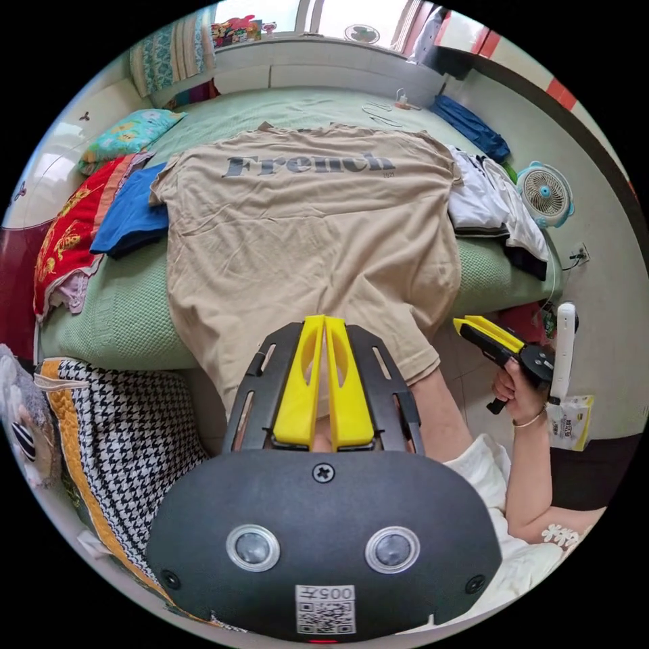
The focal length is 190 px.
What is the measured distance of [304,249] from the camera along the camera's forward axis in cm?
44.5

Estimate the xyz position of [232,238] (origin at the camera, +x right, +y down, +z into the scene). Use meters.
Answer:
(-0.247, -0.237, 0.423)

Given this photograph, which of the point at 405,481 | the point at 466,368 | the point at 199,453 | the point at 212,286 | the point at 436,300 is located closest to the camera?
the point at 405,481

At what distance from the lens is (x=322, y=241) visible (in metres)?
0.453

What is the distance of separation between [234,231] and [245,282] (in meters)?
0.159

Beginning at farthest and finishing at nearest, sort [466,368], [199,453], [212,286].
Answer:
[466,368]
[199,453]
[212,286]

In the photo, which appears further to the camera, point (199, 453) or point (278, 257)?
point (199, 453)

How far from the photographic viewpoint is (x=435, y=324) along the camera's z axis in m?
0.537

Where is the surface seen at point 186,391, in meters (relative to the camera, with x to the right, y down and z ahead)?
(-0.842, 0.357, 0.914)

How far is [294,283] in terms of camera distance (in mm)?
424

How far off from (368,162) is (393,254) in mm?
405

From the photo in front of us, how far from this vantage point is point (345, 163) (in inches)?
20.18

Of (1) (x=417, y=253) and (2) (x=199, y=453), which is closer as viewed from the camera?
(1) (x=417, y=253)

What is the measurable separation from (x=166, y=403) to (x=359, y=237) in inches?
41.68

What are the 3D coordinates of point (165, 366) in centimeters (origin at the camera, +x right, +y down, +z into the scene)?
(-48.2, 10.4, 43.5)

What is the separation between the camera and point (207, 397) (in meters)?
0.966

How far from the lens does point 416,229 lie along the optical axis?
1.546 ft

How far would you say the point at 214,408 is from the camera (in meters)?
0.962

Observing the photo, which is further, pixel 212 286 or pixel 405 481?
pixel 212 286

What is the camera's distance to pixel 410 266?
44.7 centimetres

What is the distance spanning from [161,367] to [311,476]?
0.633 m

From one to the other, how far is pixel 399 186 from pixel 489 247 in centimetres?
39.7

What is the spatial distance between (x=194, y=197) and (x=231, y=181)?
125mm
